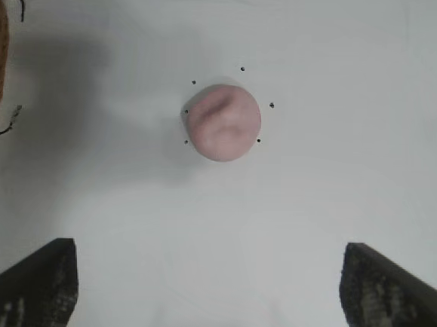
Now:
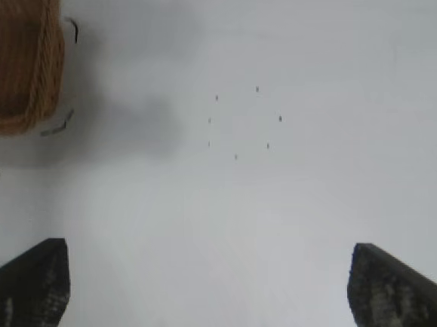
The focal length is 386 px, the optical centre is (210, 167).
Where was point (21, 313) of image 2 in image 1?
on the gripper
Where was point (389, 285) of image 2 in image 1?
on the gripper
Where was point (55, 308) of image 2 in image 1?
on the gripper
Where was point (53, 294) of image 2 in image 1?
on the gripper
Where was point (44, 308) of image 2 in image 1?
on the gripper
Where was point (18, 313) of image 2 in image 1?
on the gripper
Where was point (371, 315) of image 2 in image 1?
on the gripper
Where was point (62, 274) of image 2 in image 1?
on the gripper
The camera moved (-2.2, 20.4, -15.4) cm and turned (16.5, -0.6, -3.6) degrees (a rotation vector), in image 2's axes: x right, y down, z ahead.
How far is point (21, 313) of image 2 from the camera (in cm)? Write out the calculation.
Same point in image 1: it moves with the camera, so can't triangulate
Estimated depth ≈ 9.3 cm
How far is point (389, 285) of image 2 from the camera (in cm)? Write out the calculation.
Same point in image 1: it moves with the camera, so can't triangulate
Estimated depth ≈ 10.0 cm
